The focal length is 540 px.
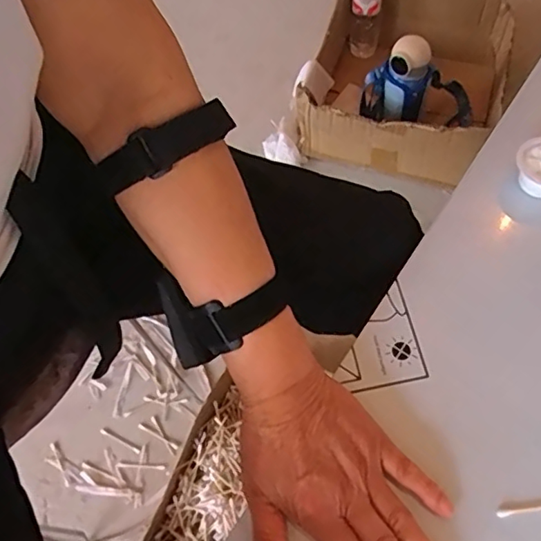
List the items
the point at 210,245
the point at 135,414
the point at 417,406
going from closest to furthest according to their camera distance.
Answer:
the point at 210,245 → the point at 417,406 → the point at 135,414

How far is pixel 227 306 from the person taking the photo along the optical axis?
13.33 inches

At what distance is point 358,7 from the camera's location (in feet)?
3.504

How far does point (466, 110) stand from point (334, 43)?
306 millimetres

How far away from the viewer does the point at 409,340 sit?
408 mm

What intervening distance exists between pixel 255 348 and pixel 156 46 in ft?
0.607

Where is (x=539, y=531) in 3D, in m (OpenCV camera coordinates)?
(0.171, 0.166, 0.339)

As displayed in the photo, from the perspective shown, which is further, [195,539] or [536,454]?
[195,539]

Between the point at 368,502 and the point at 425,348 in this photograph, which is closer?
the point at 368,502

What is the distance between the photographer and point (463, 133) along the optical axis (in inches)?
33.73

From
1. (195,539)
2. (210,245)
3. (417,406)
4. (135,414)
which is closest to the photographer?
(210,245)

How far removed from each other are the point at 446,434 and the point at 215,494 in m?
0.437

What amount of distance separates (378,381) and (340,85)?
0.852m

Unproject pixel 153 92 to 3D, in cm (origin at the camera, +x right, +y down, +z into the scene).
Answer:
(-6.3, -9.7, 29.7)

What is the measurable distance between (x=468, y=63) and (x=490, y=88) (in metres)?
0.082

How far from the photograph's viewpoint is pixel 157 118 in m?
0.306

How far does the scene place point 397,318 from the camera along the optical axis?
417 millimetres

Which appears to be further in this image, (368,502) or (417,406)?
(417,406)

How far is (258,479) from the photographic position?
34.6 centimetres

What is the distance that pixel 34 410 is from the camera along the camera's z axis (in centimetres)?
44.5

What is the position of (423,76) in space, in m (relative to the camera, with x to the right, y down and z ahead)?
(0.268, -0.339, 0.917)

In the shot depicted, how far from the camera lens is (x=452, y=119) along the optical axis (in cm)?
104.2

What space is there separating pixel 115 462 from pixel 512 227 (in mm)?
653
